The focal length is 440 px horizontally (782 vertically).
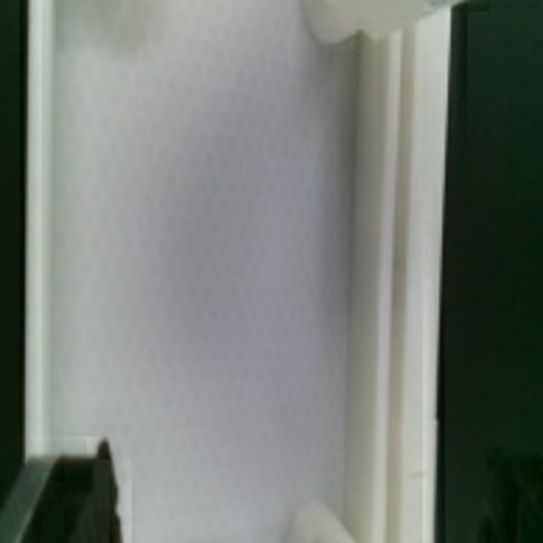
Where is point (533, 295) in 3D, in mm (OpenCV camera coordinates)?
(166, 8, 282)

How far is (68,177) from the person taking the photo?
180 mm

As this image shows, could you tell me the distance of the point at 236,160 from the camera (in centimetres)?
20.5

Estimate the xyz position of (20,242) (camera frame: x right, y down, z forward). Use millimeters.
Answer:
(-99, -7, 175)

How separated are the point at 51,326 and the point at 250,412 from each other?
0.090 meters

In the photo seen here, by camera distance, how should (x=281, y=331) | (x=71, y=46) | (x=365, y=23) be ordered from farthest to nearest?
(x=281, y=331) > (x=365, y=23) > (x=71, y=46)

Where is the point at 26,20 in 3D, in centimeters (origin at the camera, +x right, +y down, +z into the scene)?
(-9.5, -5.5, 17.0)

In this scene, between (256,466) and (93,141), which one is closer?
(93,141)

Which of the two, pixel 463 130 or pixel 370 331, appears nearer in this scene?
pixel 370 331

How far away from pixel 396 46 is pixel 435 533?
161 mm

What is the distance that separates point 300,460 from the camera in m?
0.227

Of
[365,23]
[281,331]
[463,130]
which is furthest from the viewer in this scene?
[463,130]

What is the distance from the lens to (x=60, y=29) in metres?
0.175

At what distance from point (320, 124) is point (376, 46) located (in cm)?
3.5

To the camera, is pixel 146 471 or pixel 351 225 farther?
pixel 351 225

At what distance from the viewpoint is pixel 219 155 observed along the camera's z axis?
0.663 ft

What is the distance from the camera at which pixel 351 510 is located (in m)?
0.229

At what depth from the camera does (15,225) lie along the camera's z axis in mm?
174

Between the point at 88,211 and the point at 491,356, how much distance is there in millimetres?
232

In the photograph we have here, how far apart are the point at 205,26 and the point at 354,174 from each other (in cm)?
8.6

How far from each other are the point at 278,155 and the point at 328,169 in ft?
0.091

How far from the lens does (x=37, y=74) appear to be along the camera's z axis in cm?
16.8

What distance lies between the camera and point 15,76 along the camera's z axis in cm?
17.0
